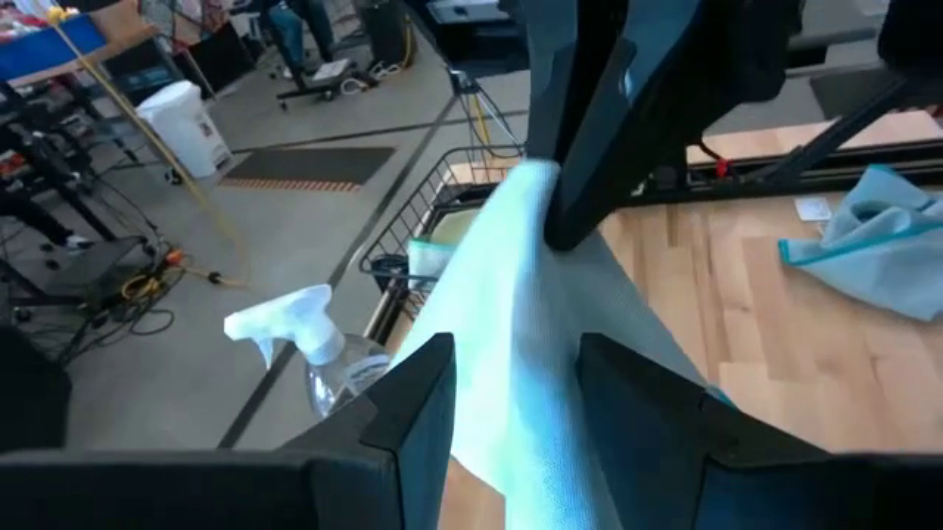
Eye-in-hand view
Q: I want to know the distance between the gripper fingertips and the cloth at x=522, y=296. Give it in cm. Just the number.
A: 1.4
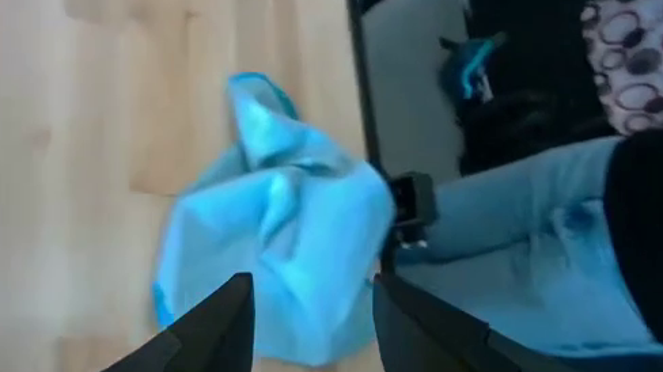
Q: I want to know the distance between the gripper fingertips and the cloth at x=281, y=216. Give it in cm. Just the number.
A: 23.2
